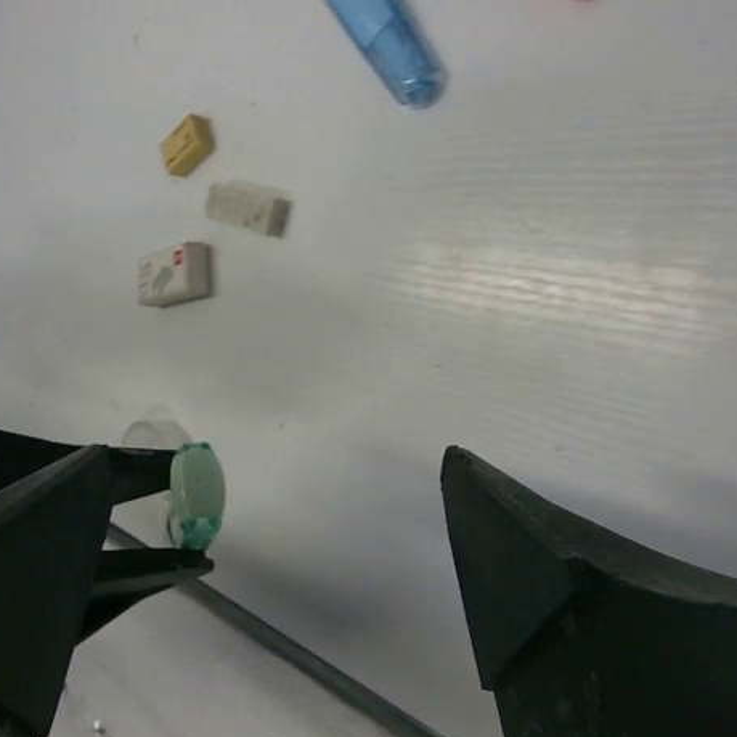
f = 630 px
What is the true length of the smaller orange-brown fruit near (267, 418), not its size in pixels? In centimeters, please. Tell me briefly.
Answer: This photo doesn't show any smaller orange-brown fruit.
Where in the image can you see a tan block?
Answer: (187, 143)
